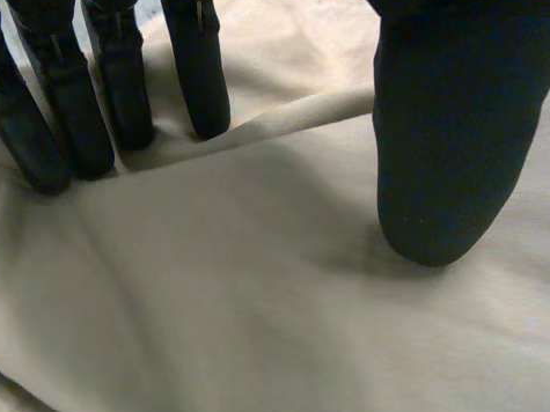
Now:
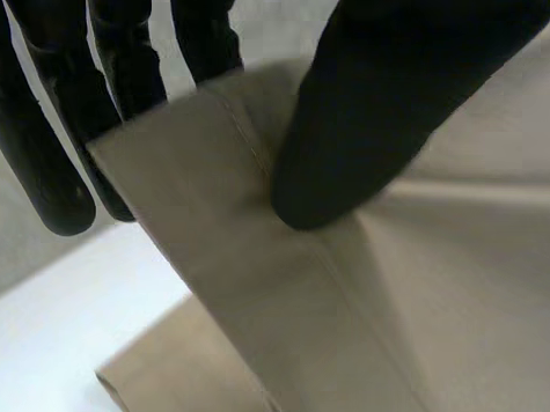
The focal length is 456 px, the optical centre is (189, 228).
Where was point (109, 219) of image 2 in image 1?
hidden
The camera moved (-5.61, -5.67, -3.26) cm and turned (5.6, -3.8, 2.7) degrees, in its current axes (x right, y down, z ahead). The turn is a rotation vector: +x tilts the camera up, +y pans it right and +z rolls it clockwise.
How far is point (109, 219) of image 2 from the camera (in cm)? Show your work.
Same point in image 1: hidden, so can't triangulate
Depth by eye ≈ 68.0 cm
